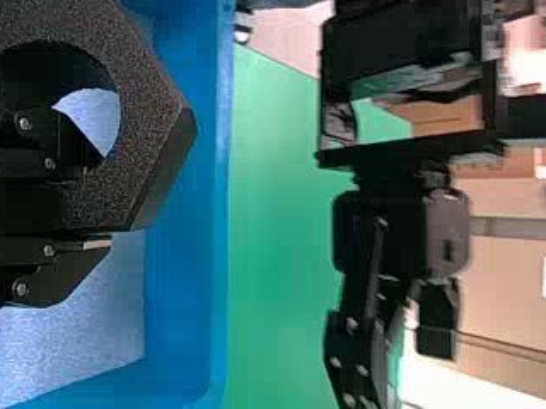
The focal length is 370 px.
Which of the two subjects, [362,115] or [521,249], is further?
[521,249]

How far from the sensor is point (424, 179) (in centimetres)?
18.1

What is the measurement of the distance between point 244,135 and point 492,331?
2.010 metres

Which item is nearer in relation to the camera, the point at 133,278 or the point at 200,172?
the point at 200,172

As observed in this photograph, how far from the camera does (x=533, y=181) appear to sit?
1897 mm

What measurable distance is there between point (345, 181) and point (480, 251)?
167.0 cm

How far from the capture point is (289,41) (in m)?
1.564

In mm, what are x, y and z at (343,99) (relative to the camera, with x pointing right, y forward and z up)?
(45, 238, 67)

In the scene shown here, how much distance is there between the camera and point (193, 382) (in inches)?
12.47

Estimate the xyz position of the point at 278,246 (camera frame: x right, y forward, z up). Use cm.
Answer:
(0.8, 53.2, -6.0)

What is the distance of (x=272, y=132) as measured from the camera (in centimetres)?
51.3

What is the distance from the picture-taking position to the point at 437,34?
188mm

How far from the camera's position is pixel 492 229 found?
6.475ft

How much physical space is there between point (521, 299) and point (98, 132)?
216.5cm

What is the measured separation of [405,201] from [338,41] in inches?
4.33

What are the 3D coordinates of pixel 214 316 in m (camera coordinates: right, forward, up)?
(-0.049, 0.305, -0.093)

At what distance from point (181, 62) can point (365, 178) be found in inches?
8.27

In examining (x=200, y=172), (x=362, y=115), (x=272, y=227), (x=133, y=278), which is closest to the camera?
(x=200, y=172)

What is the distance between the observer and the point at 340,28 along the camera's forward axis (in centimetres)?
22.3

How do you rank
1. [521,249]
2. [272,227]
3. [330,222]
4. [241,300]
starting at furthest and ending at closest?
[521,249]
[330,222]
[272,227]
[241,300]

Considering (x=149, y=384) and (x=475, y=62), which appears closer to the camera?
(x=475, y=62)

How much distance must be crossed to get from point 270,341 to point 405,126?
0.626 m

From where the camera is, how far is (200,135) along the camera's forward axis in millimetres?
310
